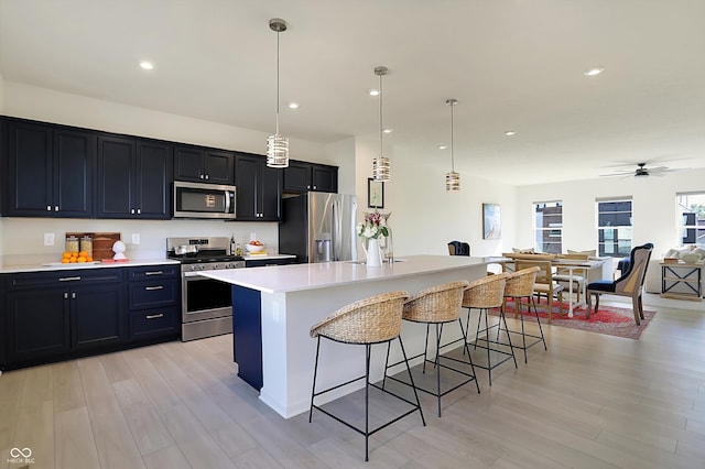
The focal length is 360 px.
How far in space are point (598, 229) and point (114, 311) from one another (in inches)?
404

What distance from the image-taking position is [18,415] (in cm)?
244

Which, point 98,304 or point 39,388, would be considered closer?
point 39,388

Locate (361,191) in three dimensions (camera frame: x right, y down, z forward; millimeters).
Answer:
(145, -673, 5645)

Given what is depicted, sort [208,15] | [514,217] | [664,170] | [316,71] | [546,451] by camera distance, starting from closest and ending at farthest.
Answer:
[546,451]
[208,15]
[316,71]
[664,170]
[514,217]

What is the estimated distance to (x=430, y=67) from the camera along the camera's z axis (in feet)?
10.5

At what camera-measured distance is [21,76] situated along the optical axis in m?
3.44

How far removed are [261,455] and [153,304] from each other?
8.46ft

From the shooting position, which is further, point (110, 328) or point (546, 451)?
point (110, 328)

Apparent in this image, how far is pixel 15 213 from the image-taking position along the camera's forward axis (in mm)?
3379

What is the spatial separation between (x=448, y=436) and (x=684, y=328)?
4.38m

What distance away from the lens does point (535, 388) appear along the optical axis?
2.86 m

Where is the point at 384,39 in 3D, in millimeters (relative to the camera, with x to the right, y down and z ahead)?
(244, -1467, 2738)

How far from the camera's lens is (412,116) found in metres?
4.53

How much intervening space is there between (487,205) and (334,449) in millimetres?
8483

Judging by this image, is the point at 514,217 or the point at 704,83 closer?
the point at 704,83

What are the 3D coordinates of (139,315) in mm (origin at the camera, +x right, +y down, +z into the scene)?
(-2247, 853, 3846)

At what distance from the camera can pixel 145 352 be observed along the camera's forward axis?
373 centimetres

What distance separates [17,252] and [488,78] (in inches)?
193

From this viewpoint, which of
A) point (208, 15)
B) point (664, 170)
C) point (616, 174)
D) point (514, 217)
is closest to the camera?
point (208, 15)

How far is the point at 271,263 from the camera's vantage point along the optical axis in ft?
15.9

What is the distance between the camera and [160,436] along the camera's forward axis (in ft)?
7.17

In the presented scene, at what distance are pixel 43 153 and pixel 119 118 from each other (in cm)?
91
